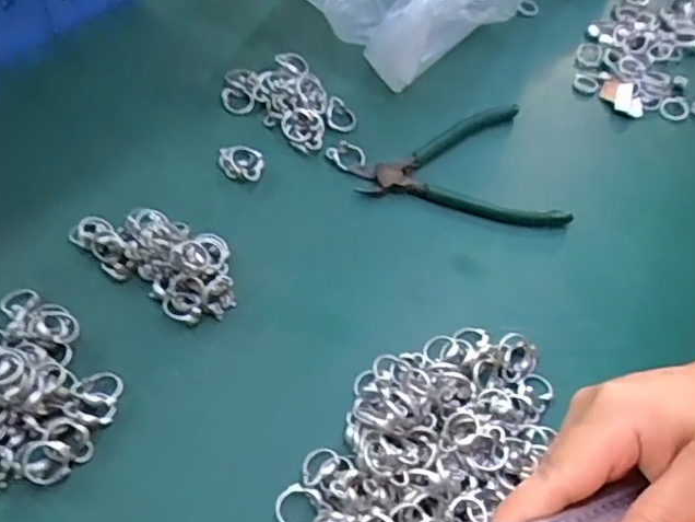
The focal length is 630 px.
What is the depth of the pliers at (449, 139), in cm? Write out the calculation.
Edges: (351, 172), (572, 219)
Physical size across the view ~ 16.7 cm
Size in the image = sqrt((572 - 351)**2 + (219 - 172)**2) = 226 px
Depth = focal length * physical size / size in the image = 630 * 16.7 / 226 = 46.6 cm
